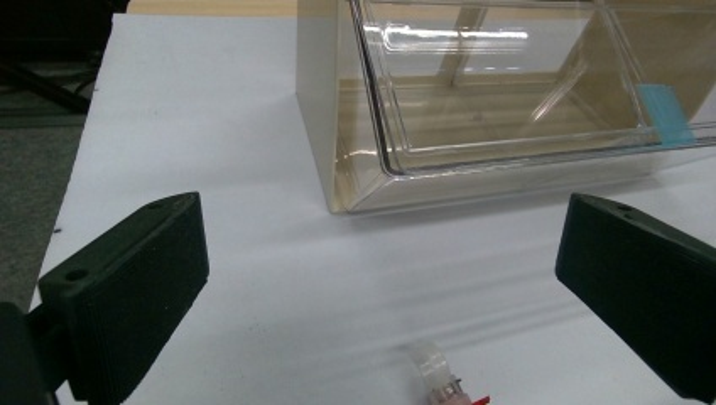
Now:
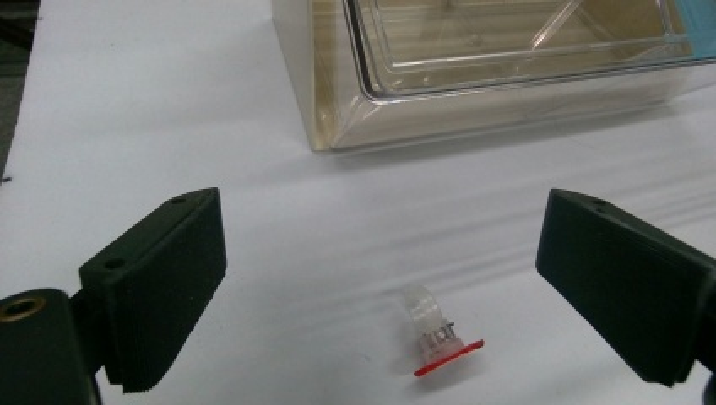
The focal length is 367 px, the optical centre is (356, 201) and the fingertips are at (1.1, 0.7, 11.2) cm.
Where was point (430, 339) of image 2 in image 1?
[439, 395]
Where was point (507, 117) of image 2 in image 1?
[507, 186]
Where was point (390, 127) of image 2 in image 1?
[403, 193]
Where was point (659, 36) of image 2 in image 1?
[632, 127]
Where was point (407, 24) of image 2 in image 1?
[415, 100]
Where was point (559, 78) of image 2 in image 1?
[551, 158]
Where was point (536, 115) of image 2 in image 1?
[533, 185]
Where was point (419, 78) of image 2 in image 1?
[430, 158]
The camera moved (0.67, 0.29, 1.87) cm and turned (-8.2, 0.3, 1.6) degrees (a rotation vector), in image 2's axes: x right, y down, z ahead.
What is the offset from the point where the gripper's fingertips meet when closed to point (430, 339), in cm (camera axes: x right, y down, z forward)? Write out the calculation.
Match in image 1: (439, 395)
Lens distortion: small
With the camera's turn undone = (439, 395) rotated by (8.2, -0.3, -1.6) degrees = (436, 330)
Shift in y = 330 - 339 = -9 px, too small to triangulate
Estimated depth: about 14.6 cm
Right of the camera = (x - centre x) * depth / focal length = (430 - 356) * 14.6 / 367 = 2.9 cm
Down from the camera = (y - centre y) * depth / focal length = (339 - 201) * 14.6 / 367 = 5.5 cm
From the fingertips = (right, down, depth) - fingertips = (2.9, 5.5, 14.6) - (1.1, 0.7, 11.2) = (1.8, 4.8, 3.4) cm
Between the fingers? no
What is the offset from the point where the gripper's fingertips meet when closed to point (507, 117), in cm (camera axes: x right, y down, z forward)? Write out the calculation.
Match in image 1: (507, 186)
Lens distortion: small, but the point shifts too little to triangulate reliably
Estimated depth: about 21.8 cm
Right of the camera = (x - centre x) * depth / focal length = (507 - 356) * 21.8 / 367 = 9.0 cm
Down from the camera = (y - centre y) * depth / focal length = (117 - 201) * 21.8 / 367 = -5.0 cm
From the fingertips = (right, down, depth) - fingertips = (9.0, -5.0, 21.8) - (1.1, 0.7, 11.2) = (7.9, -5.7, 10.6) cm
Between the fingers? no
